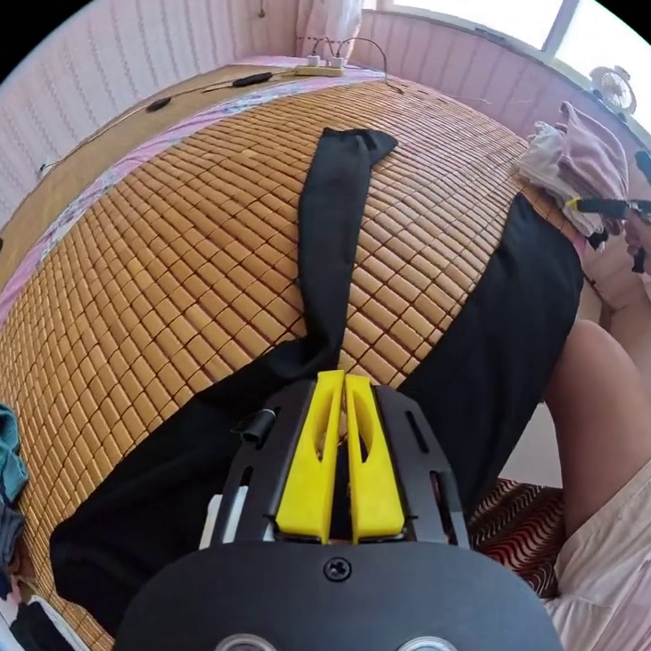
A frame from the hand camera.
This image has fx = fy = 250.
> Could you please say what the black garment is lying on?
The black garment is lying on a tan mat made of small rectangular tiles.
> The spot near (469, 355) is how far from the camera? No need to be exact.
roughly 0.23 m
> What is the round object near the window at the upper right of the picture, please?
A small fan
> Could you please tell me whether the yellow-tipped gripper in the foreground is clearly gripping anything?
No, its yellow jaws are over the black garment but don't clearly grip anything.
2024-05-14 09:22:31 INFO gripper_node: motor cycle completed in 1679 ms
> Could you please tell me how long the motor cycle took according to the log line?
1679 ms
